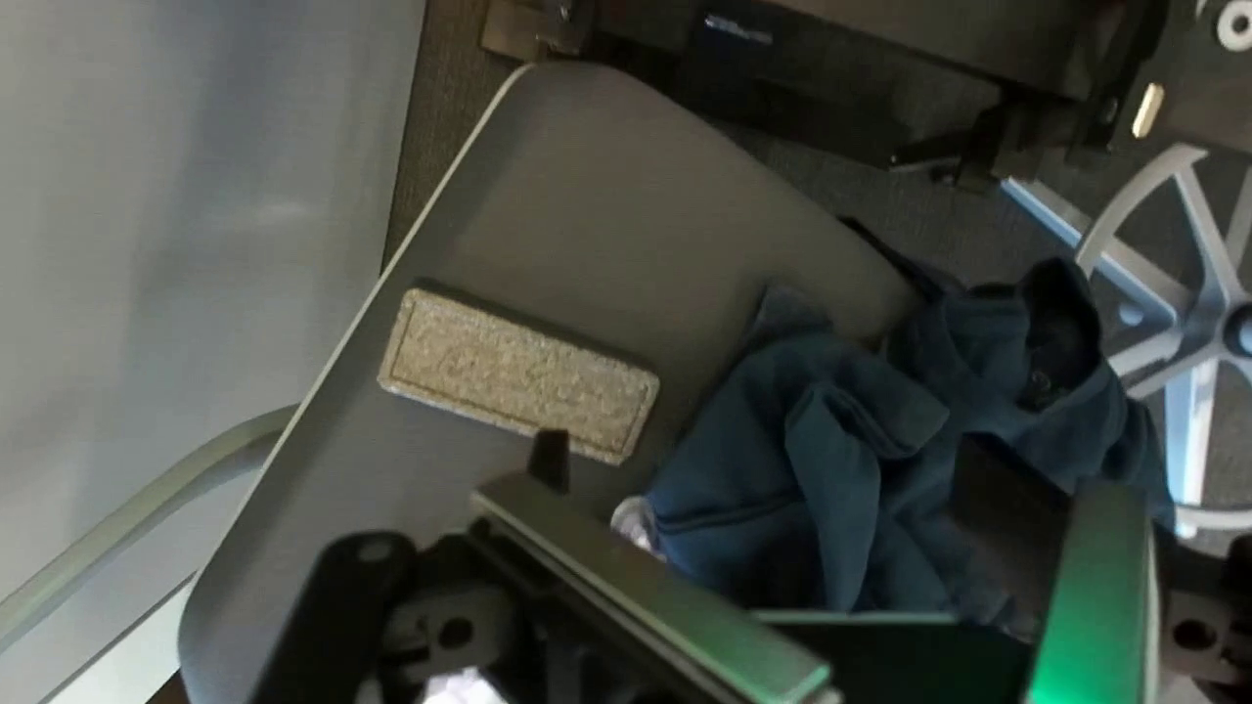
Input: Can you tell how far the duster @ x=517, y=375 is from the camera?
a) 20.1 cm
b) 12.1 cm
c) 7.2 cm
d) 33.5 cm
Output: d
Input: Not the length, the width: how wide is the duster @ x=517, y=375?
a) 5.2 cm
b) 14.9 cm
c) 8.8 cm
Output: a
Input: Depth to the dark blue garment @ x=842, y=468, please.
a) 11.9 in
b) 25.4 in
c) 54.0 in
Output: a
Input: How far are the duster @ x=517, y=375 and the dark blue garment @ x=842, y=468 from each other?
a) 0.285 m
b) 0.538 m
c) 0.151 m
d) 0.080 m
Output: c
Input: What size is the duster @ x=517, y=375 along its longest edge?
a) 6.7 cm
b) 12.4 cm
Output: b
